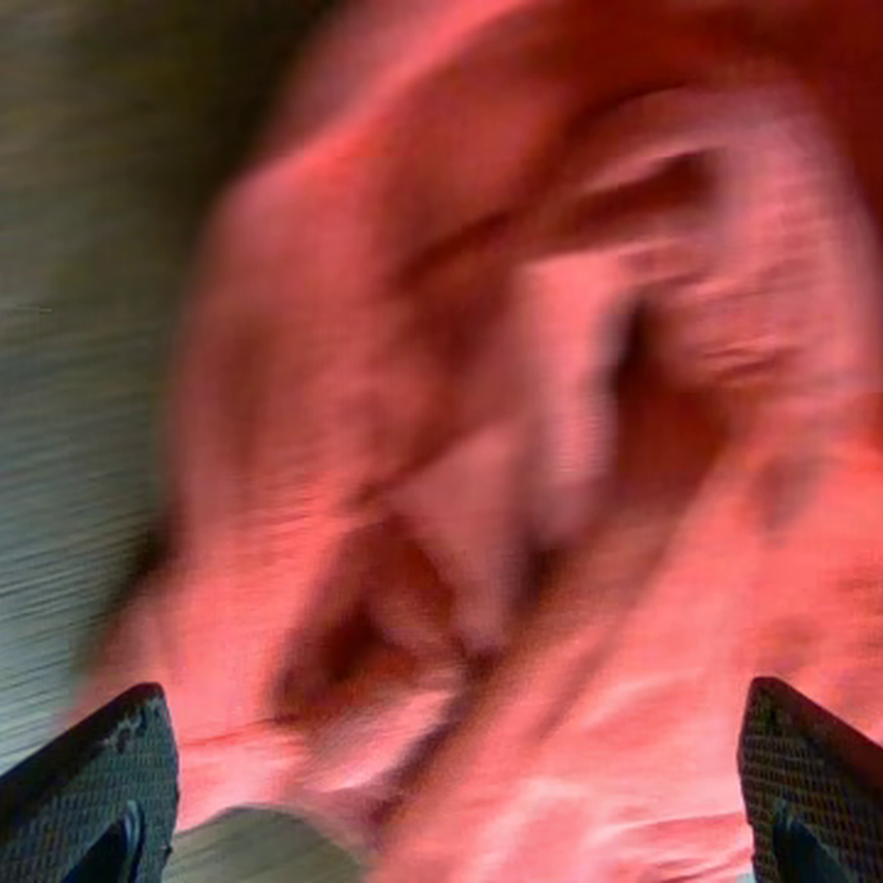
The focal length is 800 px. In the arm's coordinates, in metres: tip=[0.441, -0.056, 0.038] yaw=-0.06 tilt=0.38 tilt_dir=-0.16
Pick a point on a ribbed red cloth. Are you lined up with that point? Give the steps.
Ribbed red cloth: pixel (518, 543)
Where the gripper would land: (355, 522)
Offset right in the image ≈ 0.027 m
Offset up in the image ≈ -0.007 m
Image right, in the arm's axes = (cos(yaw), sin(yaw)) = (cos(-0.06), sin(-0.06)) = (0.998, -0.060)
Image up, in the arm's axes = (-sin(yaw), cos(yaw)) = (0.060, 0.998)
Move = offset right * image right + offset up * image up = 0.027 * (0.998, -0.060) + (-0.007) * (0.060, 0.998) = (0.027, -0.009) m
Goal = tip + move = (0.441, -0.056) + (0.027, -0.009) = (0.468, -0.065) m
Length of the move = sqrt(0.027^2 + (-0.009)^2) = 0.028 m
Lined up (within 0.02 m)? 0.028 >= 0.02, so no
